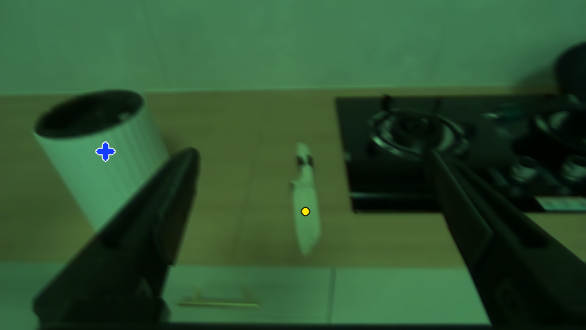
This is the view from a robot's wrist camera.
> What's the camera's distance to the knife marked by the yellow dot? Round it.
51 centimetres
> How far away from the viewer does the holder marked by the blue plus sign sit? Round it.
39 centimetres
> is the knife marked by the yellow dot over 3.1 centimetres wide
yes
